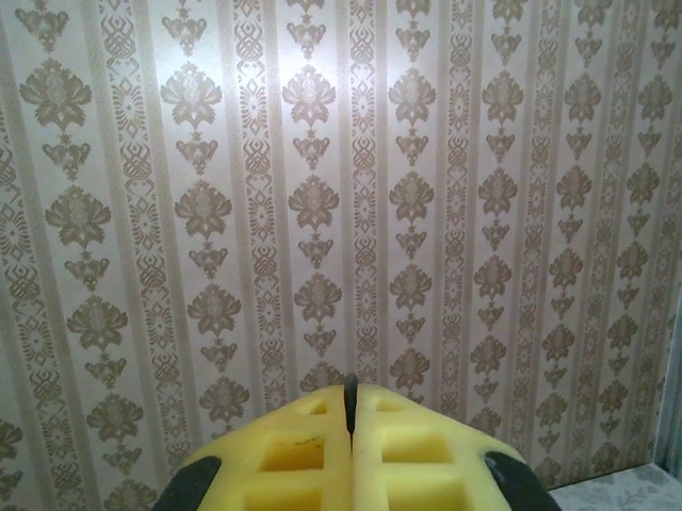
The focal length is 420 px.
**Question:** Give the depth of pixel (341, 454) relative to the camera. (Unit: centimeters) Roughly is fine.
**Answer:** About 6 cm from the camera.

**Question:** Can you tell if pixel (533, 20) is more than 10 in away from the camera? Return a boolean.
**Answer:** true

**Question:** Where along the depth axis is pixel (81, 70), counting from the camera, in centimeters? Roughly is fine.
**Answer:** Pixel (81, 70) sits about 45 cm away.

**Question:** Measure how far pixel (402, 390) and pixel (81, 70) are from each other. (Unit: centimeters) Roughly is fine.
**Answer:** ~60 cm

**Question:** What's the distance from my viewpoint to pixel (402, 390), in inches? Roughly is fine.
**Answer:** Maybe 26 in.

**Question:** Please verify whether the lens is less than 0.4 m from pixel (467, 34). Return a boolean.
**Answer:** false

